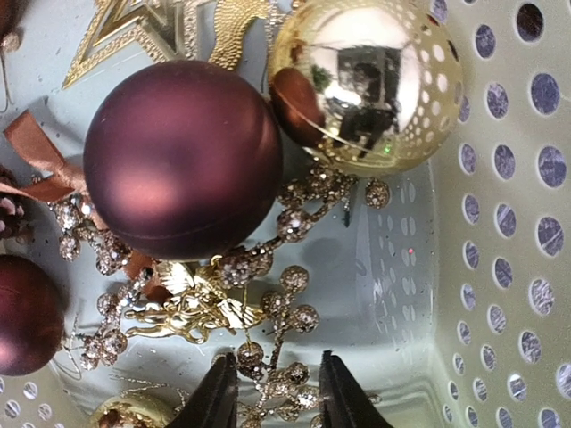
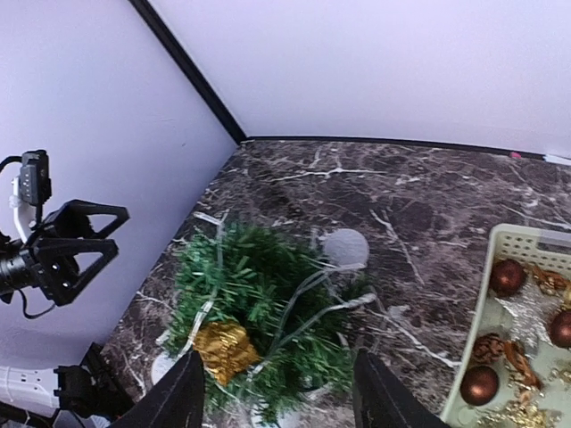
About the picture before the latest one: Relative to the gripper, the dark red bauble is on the left.
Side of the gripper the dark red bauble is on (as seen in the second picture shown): right
